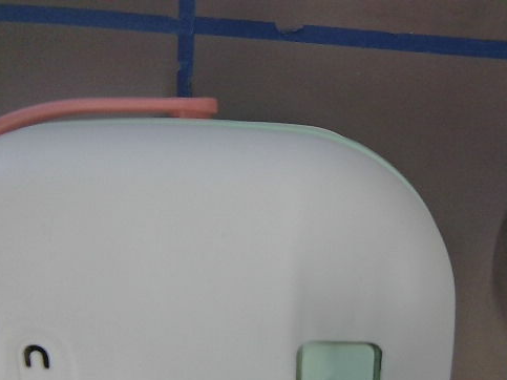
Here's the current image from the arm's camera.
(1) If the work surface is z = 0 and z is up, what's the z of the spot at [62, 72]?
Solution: 0.0 cm
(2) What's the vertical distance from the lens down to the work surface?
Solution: 31.6 cm
